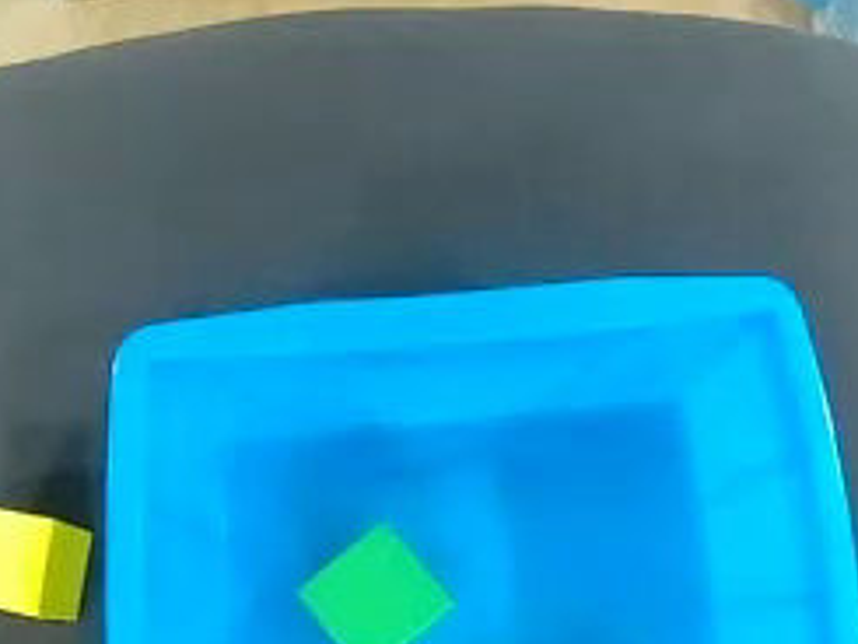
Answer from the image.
If you nudge a selection box from the yellow cube at column 26, row 561 to the green cube at column 376, row 596 on this image using arrow keys, do you press right or left? Right.
In a swap of the yellow cube at column 26, row 561 and the green cube at column 376, row 596, is the yellow cube at column 26, row 561's trip across the image toward the left or right? Right.
